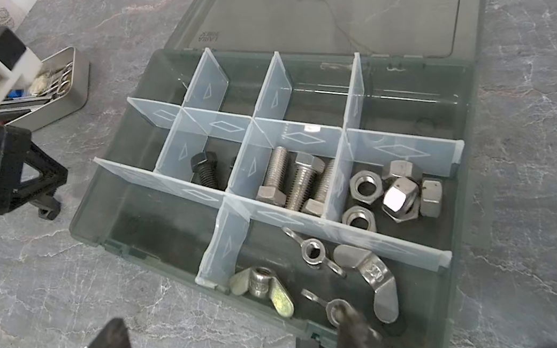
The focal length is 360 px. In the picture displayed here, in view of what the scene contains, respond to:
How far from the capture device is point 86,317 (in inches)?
13.00

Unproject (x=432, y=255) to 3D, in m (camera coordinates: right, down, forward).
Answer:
(0.085, 0.042, 0.227)

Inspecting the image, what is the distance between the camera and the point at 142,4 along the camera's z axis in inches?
19.39

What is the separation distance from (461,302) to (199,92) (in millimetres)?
251

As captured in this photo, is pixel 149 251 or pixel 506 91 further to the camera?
pixel 149 251

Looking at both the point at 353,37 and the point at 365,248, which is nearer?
the point at 365,248

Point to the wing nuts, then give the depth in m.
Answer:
(365,274), 0.262 m

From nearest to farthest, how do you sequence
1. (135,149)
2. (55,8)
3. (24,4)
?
(135,149)
(55,8)
(24,4)

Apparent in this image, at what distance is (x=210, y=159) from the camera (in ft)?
1.079

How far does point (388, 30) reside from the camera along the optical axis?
0.350 metres

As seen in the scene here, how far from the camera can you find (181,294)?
0.313 metres

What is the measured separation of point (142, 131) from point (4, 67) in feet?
0.447

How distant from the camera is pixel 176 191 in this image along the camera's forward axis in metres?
0.321

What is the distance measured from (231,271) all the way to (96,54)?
0.373 meters

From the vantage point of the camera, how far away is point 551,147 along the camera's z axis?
0.910 ft

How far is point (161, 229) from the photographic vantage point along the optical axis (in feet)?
1.114

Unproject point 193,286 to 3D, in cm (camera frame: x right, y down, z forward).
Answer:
(-6.1, 7.3, 25.8)

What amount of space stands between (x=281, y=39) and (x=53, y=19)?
44.0cm
